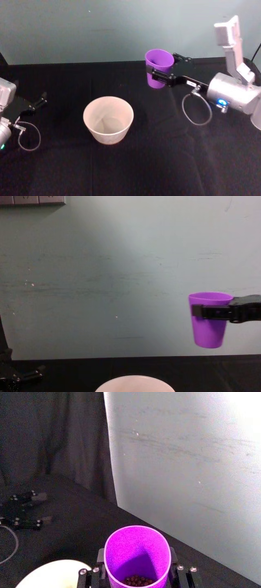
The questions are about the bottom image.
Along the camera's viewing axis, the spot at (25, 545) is 46.9 cm out.
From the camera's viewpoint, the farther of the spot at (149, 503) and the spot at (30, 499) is the spot at (149, 503).
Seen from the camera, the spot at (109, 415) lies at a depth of 93.3 cm.
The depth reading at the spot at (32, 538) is 49.3 cm.
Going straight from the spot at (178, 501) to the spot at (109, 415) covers 53.7 cm.
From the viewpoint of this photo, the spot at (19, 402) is 69.9 cm away.
